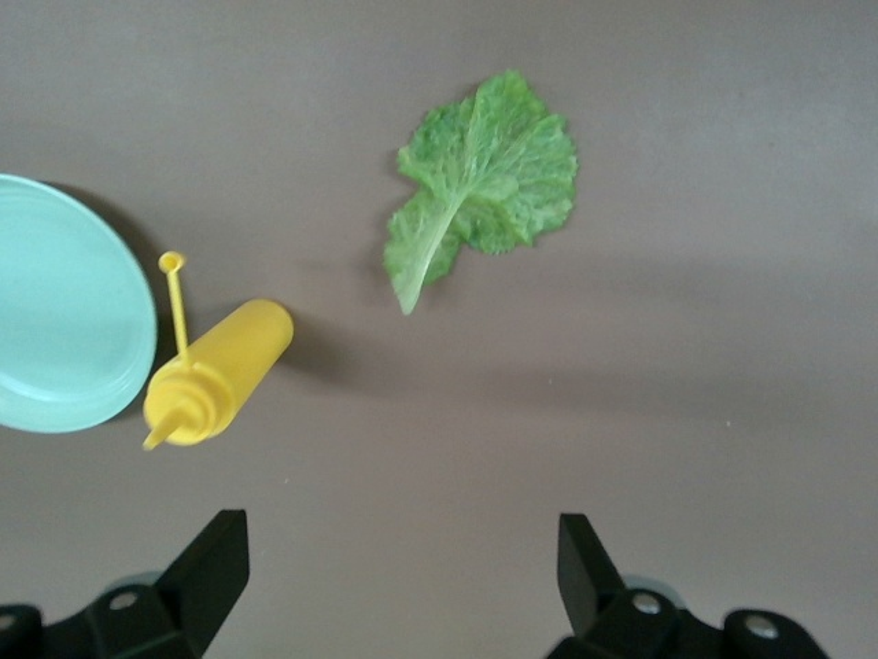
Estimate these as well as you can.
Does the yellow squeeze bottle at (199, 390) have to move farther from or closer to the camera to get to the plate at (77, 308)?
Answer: Farther
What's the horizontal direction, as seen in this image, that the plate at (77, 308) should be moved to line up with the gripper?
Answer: Right
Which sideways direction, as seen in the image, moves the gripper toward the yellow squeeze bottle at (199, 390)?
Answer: Left
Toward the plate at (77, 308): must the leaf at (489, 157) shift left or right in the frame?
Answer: Left
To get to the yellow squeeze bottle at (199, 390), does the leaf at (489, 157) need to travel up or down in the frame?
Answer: Down
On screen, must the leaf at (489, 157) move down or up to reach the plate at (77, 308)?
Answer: Down
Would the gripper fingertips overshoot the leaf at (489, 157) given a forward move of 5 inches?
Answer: No
